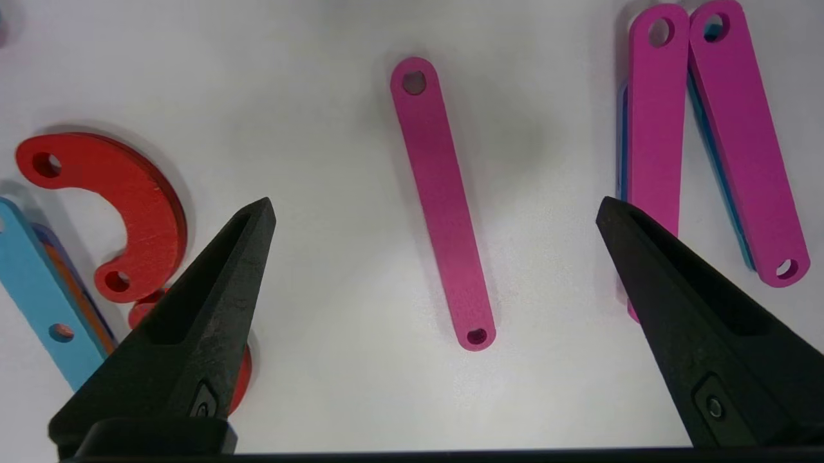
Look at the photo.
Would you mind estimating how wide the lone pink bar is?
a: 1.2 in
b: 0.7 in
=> b: 0.7 in
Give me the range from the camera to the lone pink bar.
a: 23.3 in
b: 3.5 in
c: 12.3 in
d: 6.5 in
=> d: 6.5 in
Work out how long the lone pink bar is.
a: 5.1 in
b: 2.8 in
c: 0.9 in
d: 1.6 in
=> a: 5.1 in
